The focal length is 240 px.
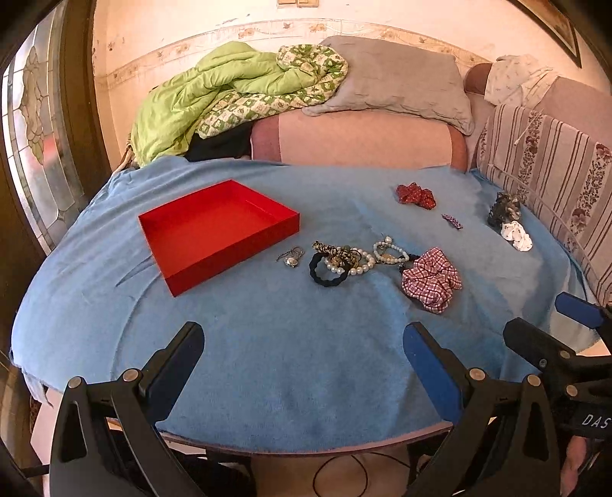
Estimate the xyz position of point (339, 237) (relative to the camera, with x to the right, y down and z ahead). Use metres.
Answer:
(0.059, -0.029, 0.393)

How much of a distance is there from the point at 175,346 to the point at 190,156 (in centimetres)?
80.7

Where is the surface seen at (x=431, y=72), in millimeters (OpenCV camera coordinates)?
(493, -710, 599)

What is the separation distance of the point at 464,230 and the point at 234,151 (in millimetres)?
747

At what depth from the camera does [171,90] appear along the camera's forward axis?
60.4cm

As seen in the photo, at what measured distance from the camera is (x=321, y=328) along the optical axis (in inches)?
9.92

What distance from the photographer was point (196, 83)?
579 mm

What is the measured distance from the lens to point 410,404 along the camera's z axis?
0.180 m

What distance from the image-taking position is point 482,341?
211 mm

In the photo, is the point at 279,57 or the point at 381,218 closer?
the point at 381,218

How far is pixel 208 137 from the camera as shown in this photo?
697mm

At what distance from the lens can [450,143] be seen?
2.238 feet

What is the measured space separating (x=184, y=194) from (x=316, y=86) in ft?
1.722

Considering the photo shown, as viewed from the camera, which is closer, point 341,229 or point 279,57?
point 341,229

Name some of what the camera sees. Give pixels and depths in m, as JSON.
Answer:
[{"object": "tray", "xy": [214, 225], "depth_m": 0.418}]

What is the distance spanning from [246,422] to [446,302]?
258mm

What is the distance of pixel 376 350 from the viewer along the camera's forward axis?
227 millimetres
